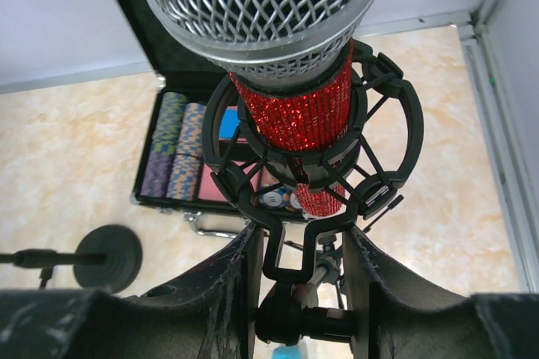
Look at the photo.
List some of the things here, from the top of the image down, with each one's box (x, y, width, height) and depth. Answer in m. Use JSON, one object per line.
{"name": "red glitter microphone", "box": [147, 0, 226, 217], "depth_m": 0.080}
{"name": "poker chip stack", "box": [141, 92, 45, 105], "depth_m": 0.510}
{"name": "poker chip stack", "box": [166, 103, 40, 97], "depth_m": 0.486}
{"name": "light blue object", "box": [219, 108, 21, 31], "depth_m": 0.521}
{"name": "poker chip stack", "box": [259, 168, 31, 41], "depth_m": 0.479}
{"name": "black round base stand", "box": [73, 224, 69, 69], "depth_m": 0.502}

